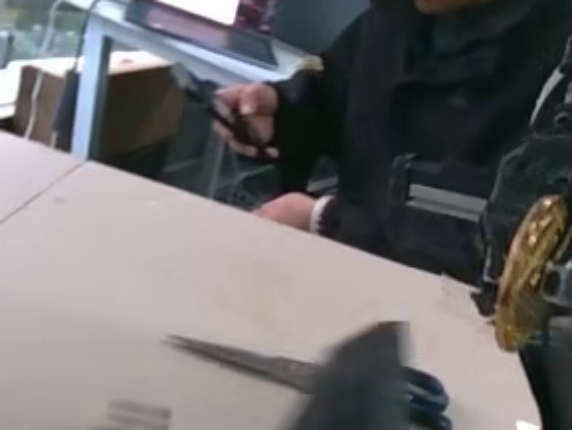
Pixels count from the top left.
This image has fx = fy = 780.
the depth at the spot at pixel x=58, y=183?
Approx. 63.8cm.
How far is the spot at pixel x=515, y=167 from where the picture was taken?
Approx. 15.9cm.
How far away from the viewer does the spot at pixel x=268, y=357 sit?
Approx. 47.4cm.
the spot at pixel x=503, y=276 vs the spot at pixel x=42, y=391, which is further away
The spot at pixel x=42, y=391.
